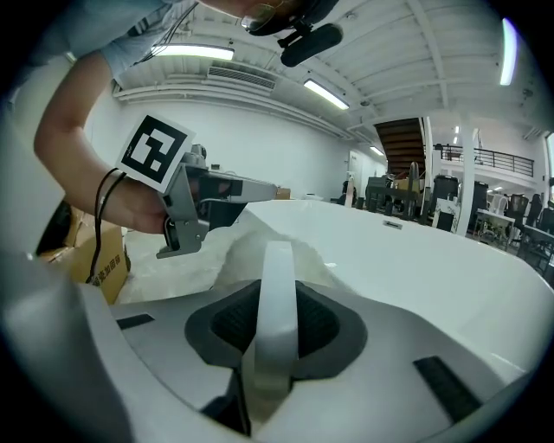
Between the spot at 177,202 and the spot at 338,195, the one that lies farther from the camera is the spot at 338,195.
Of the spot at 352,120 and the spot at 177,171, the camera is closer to the spot at 177,171.
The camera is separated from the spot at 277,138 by 10 feet.
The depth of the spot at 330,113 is 9 feet.
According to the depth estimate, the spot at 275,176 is 11 feet from the camera.
